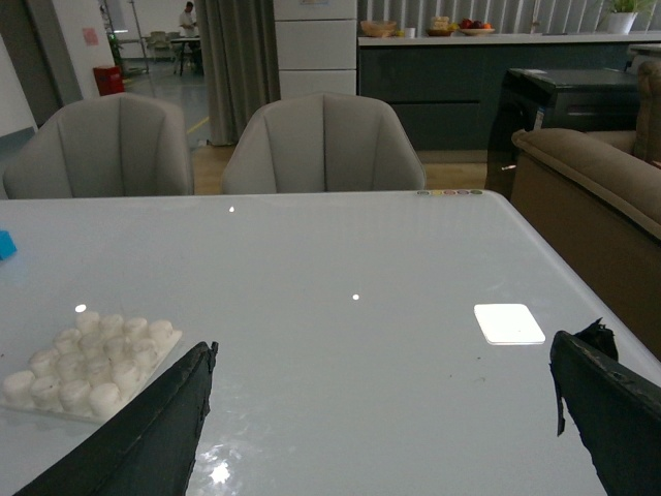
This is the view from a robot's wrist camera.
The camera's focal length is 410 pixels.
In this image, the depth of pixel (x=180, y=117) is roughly 1.051 metres.
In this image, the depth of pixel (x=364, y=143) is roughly 1.002 metres.
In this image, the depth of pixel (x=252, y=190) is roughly 0.979 metres.
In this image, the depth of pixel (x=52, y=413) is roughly 0.390 metres.
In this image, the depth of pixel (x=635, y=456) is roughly 0.075 metres.
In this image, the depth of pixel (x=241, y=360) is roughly 0.458 metres.
